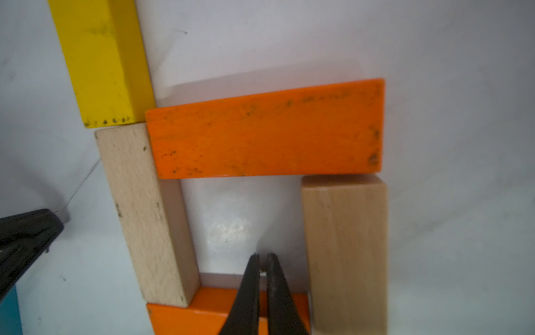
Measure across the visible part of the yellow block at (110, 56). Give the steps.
Actual span ≈ 3.3 cm
Edges: (67, 66), (143, 50)
Span in pixels = √((143 - 67)² + (66 - 50)²) = 78 px
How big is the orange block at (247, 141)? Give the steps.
Actual span ≈ 8.9 cm
Edges: (153, 153), (382, 124)
Span in pixels = √((382 - 153)² + (153 - 124)²) = 231 px
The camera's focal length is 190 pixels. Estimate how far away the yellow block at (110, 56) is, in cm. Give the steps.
Distance = focal length · actual span / span in pixels = 190 · 3.3 / 78 = 8.0 cm
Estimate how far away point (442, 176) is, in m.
0.07
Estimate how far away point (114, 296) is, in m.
0.13
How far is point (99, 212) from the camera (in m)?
0.12
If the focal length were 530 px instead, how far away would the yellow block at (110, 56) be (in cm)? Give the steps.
Distance = focal length · actual span / span in pixels = 530 · 3.3 / 78 = 22.4 cm
